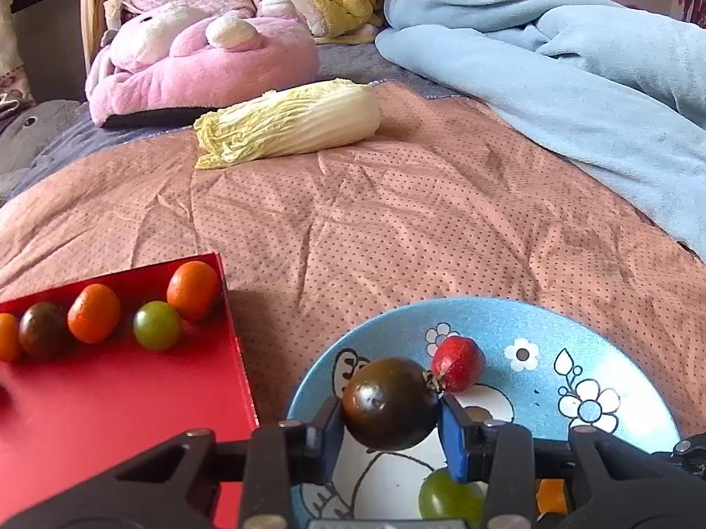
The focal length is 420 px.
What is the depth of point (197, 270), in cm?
24.5
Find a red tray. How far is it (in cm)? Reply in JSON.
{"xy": [65, 418], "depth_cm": 18.4}
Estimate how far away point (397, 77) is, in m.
0.71
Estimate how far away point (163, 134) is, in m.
0.46
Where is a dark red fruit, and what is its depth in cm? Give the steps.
Pixel: (458, 362)
Edge pixels: (442, 342), (472, 384)
Apparent size = sqrt((472 - 442)**2 + (384 - 342)**2) = 52 px
True size ~ 2.9 cm
Distance from the camera = focal length * true size / apparent size = 420 * 2.9 / 52 = 23.4 cm
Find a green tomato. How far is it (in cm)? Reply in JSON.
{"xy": [158, 325], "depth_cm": 22.2}
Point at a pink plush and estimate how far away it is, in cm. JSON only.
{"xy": [214, 61], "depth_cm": 43.7}
